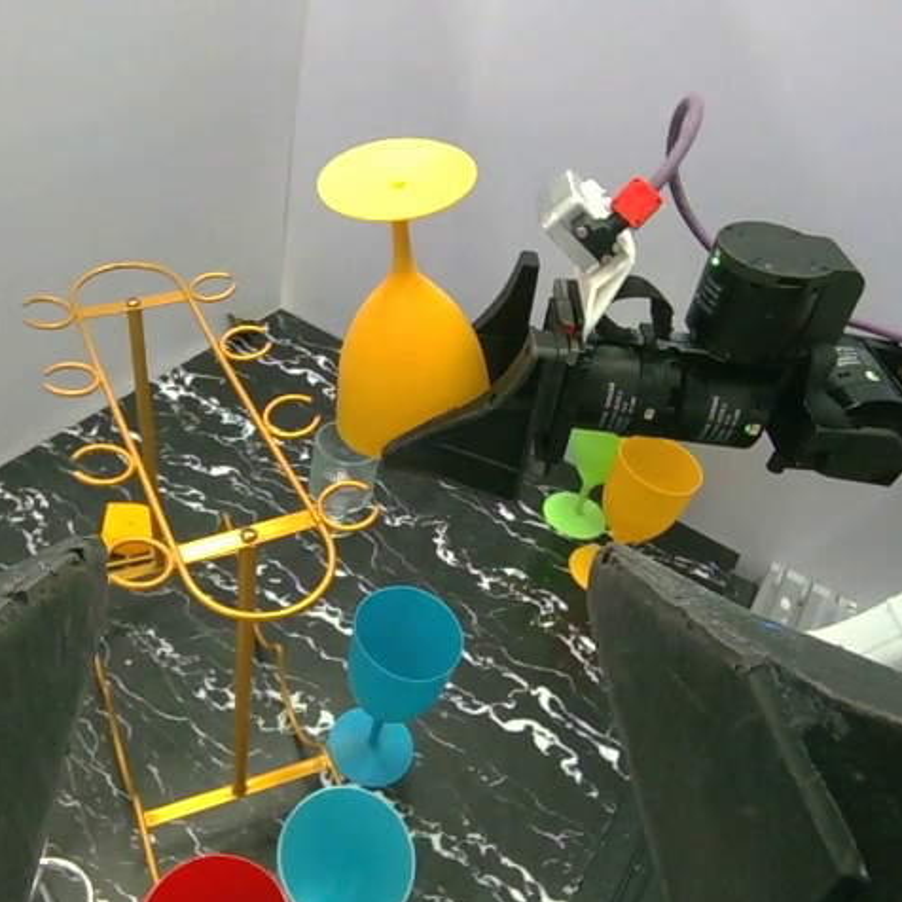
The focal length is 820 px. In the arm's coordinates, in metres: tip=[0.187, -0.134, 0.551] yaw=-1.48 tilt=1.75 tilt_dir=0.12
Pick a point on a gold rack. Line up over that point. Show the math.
Gold rack: at (239, 541)
Where the gripper would land: below the picture
Error right in the picture ≈ -0.026 m
Error up in the picture ≈ 0.197 m
Picture right, in the arm's axes = (cos(yaw), sin(yaw)) = (cos(-1.48), sin(-1.48)) = (0.091, -0.996)
Picture up, in the arm's axes = (-sin(yaw), cos(yaw)) = (0.996, 0.091)
Move = error right * picture right + error up * picture up = -0.026 * (0.091, -0.996) + 0.197 * (0.996, 0.091) = (0.194, 0.044) m
New position = tip + move = (0.187, -0.134) + (0.194, 0.044) = (0.381, -0.090) m
Distance to move = sqrt(0.194^2 + 0.044^2) = 0.199 m
Already lined up (within 0.02 m)? 0.199 >= 0.02, so no
